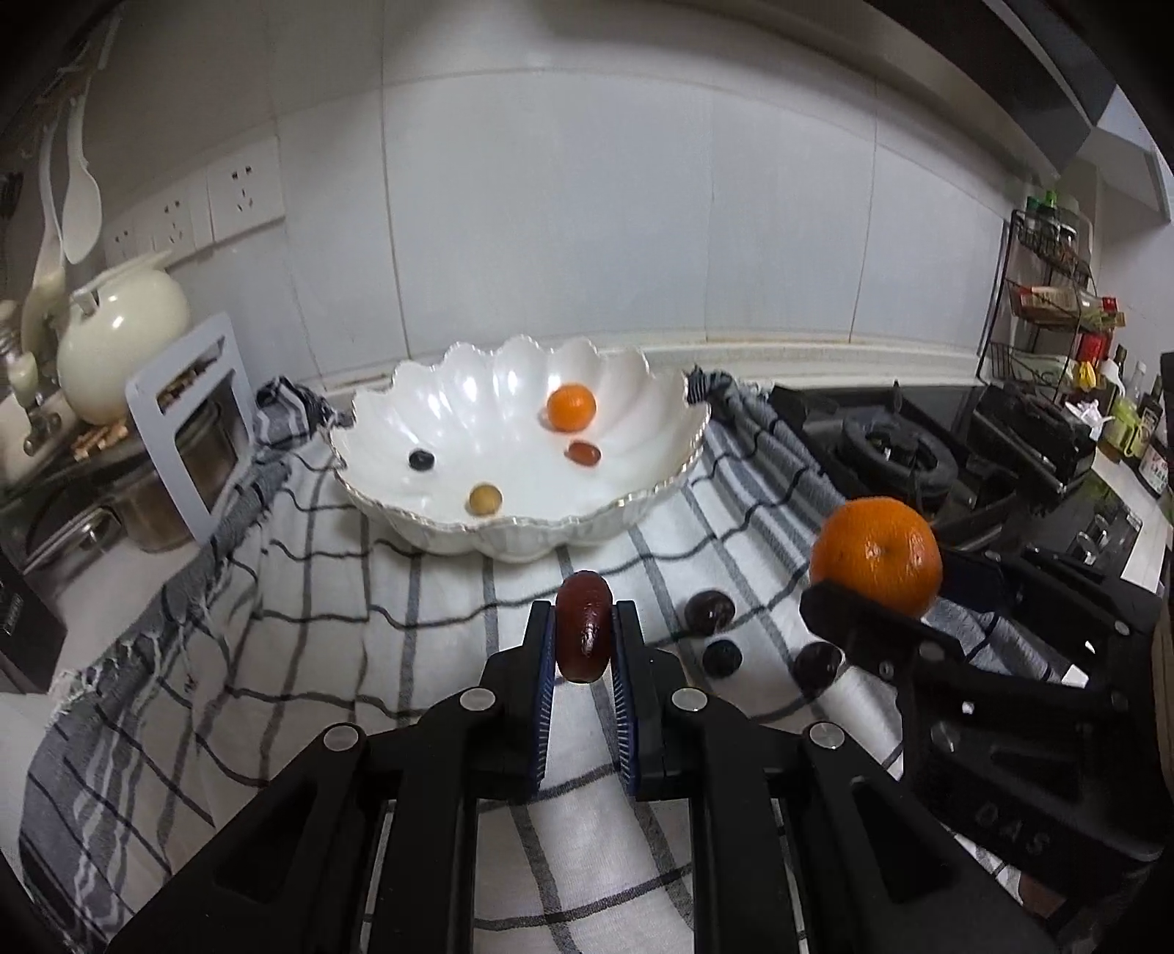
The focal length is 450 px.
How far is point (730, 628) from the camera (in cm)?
24.6
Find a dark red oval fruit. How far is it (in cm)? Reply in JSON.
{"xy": [585, 594], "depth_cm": 12.1}
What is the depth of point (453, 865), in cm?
4.2
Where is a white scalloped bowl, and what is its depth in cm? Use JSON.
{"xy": [475, 409], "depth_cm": 41.5}
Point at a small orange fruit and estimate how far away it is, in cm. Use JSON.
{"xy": [878, 548], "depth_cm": 11.2}
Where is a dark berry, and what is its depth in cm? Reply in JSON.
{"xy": [706, 610], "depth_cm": 23.6}
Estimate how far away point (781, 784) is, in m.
0.06
